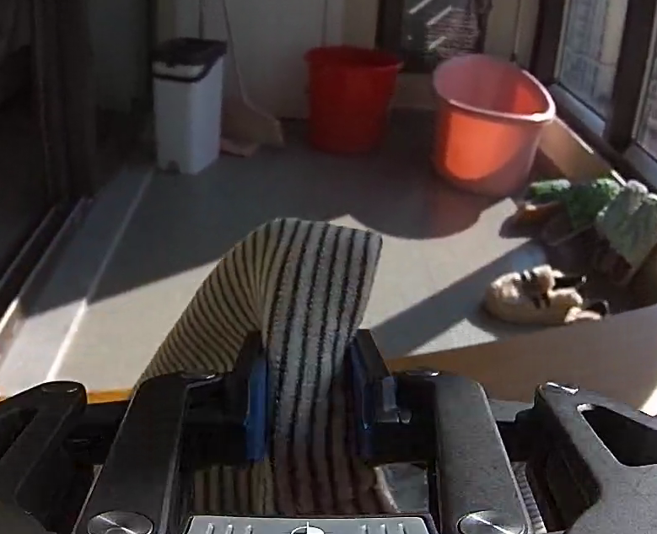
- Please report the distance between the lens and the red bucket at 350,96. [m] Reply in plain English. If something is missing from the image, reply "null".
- The red bucket at 350,96 has a depth from the camera of 2.09 m.
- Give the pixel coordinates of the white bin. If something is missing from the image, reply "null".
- 185,103
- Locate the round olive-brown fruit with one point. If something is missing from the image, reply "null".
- null
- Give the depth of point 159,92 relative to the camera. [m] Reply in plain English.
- In this image, the depth of point 159,92 is roughly 1.84 m.
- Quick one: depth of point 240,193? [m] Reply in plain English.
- The camera is separated from point 240,193 by 1.89 m.
